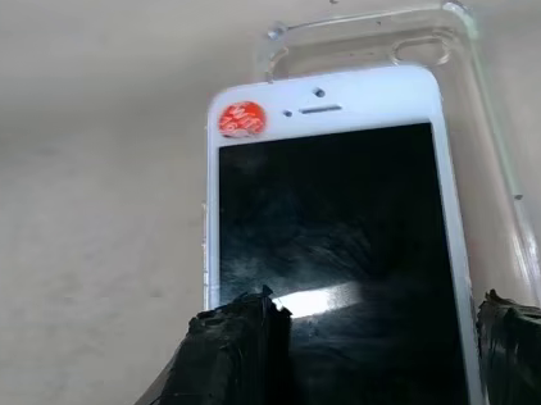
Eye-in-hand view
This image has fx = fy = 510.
How far into the scene is the small red round sticker at (241,119), counting from the camera?
(a) 0.12 meters
(b) 0.21 meters
=> (a)
